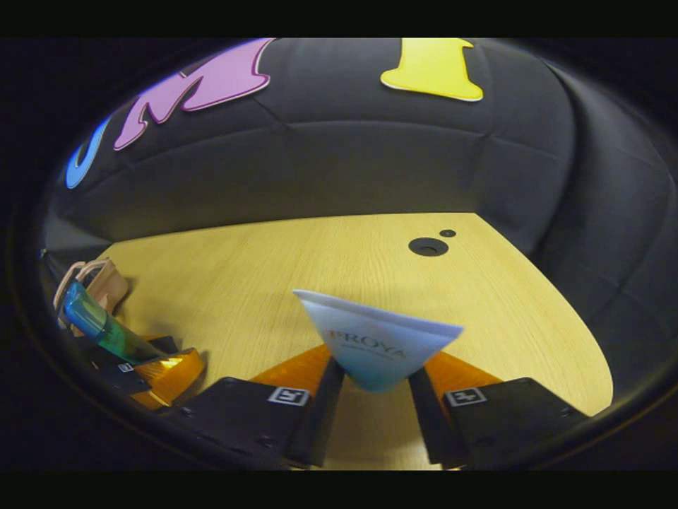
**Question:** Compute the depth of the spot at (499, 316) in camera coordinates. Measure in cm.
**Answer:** 15.0 cm.

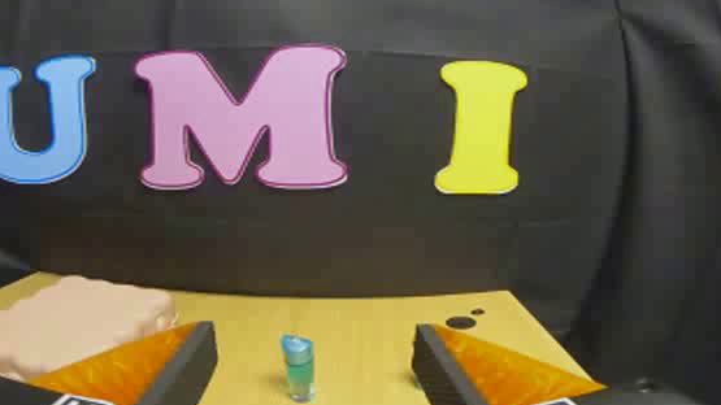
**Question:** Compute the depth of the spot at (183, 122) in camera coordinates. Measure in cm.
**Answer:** 59.1 cm.

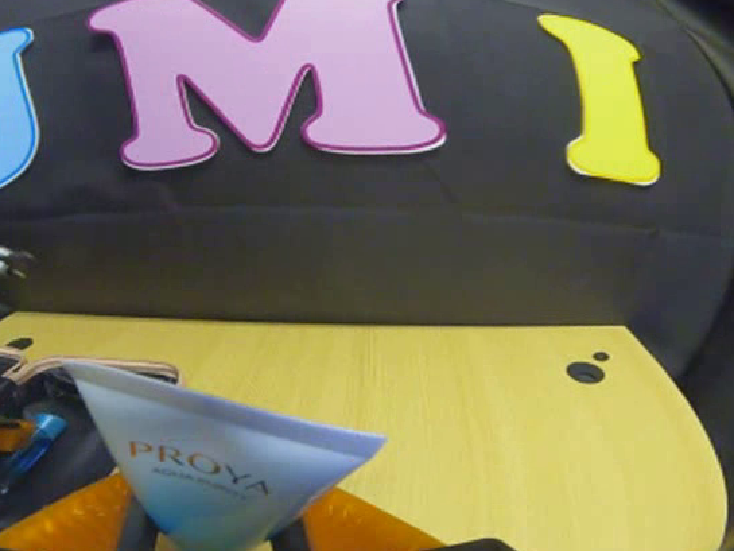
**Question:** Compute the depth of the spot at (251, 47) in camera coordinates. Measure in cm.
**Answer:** 35.6 cm.

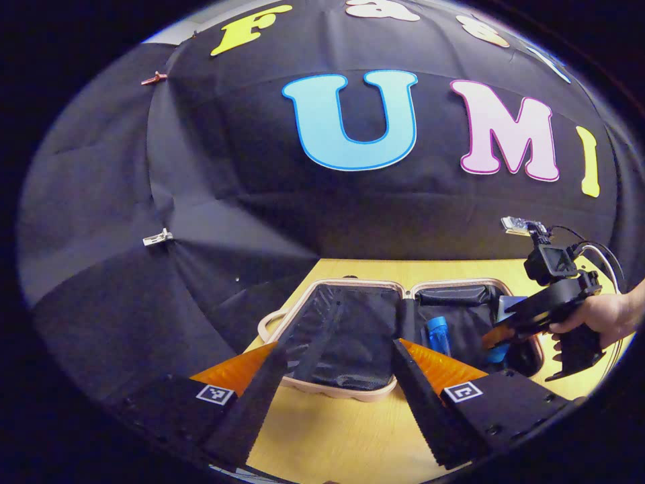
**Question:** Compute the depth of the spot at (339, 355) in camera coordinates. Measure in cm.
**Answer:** 31.5 cm.

